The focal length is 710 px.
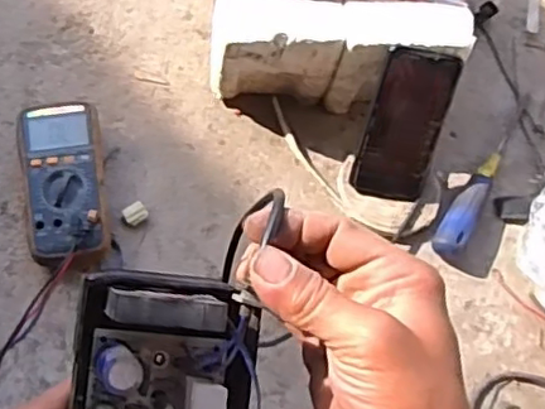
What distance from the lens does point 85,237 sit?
2.327 ft

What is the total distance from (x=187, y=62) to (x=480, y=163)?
365mm

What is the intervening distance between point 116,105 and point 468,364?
0.48 m

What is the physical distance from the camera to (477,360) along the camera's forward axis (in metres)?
0.80

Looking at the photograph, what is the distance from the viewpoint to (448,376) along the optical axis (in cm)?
32.4

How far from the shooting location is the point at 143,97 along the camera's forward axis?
84.3 cm

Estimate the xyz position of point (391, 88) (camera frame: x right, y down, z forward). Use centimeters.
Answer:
(11.9, -12.3, 77.9)

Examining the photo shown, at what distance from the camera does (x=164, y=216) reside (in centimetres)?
79.2

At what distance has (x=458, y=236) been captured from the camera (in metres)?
0.82

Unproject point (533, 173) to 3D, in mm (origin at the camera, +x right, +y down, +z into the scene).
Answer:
(290, -38, 890)

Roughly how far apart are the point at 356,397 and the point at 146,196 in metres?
0.52

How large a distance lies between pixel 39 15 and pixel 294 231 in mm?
646

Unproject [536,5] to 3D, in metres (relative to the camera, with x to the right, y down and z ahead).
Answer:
(0.332, -0.261, 0.991)

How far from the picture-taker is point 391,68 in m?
0.77

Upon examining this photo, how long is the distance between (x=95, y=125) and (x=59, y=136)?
4.2 centimetres

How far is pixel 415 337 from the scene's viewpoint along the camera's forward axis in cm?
32.3

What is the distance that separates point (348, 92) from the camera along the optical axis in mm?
835
